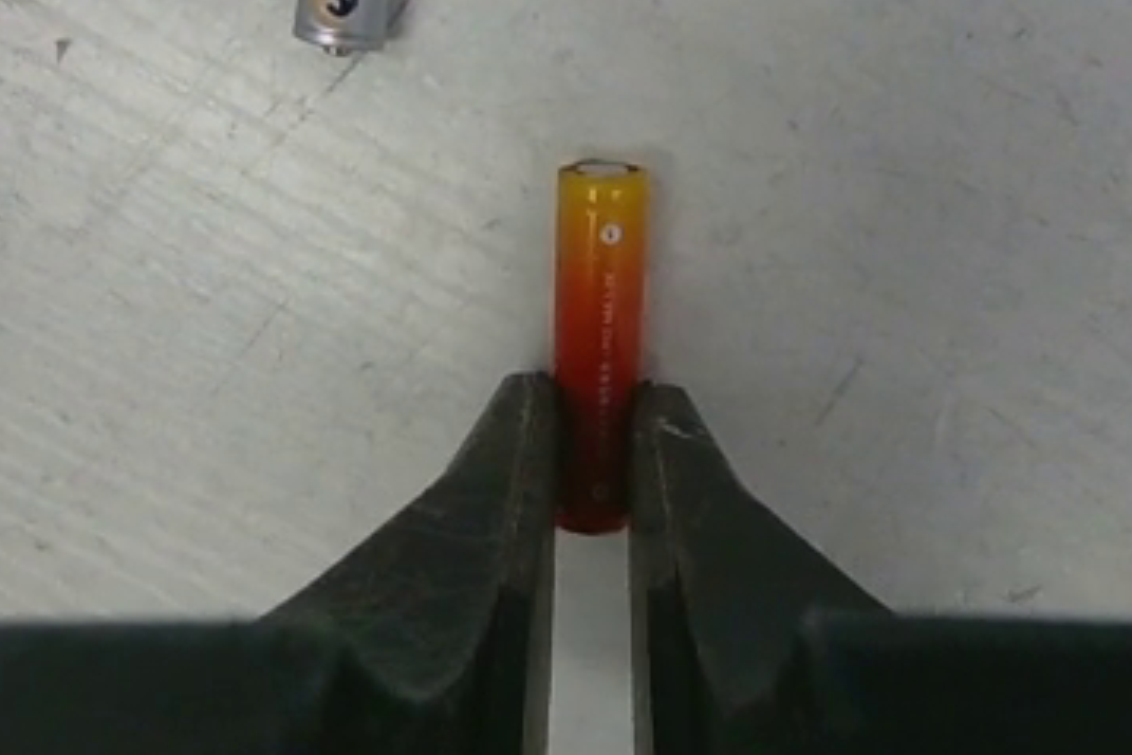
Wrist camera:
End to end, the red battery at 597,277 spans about 4 centimeters.
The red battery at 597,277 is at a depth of 14 centimeters.
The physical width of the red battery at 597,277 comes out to 1 centimeter.
